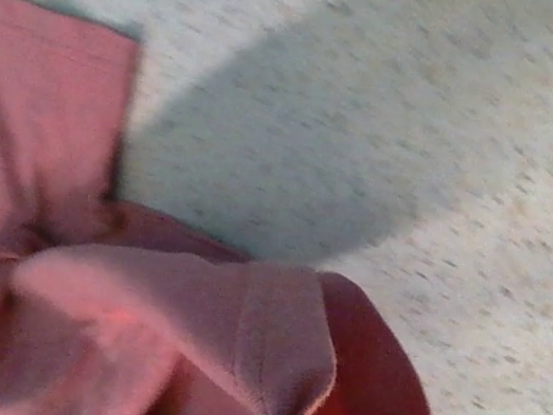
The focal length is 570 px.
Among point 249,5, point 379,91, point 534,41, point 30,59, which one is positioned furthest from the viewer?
point 30,59

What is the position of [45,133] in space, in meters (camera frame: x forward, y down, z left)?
(0.319, -0.042, 0.130)

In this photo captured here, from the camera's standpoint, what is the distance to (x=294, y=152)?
0.23 m

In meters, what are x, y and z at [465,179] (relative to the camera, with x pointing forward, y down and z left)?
(0.198, -0.010, -0.066)

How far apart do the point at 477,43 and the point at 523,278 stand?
0.266 feet

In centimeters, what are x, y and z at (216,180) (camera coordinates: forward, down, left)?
(25.8, -1.2, 2.7)

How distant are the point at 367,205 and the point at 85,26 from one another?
177 mm

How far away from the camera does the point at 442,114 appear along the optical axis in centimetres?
20.0

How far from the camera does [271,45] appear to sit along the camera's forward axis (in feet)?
0.77

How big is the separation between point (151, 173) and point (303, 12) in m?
0.11

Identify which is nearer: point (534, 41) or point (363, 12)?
point (534, 41)

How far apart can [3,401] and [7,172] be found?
0.501ft

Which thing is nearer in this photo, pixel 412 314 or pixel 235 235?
pixel 412 314

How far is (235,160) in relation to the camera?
0.823 ft

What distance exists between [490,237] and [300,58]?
101mm

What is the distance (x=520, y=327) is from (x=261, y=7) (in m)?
0.16

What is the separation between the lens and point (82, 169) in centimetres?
30.4

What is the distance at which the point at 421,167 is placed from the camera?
20.6 cm

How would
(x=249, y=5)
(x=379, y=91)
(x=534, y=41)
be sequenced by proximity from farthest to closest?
1. (x=249, y=5)
2. (x=379, y=91)
3. (x=534, y=41)

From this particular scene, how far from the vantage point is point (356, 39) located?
21.5cm

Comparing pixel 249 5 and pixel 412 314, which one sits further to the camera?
pixel 249 5

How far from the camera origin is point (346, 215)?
0.736 ft

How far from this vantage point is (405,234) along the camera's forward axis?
21.2cm
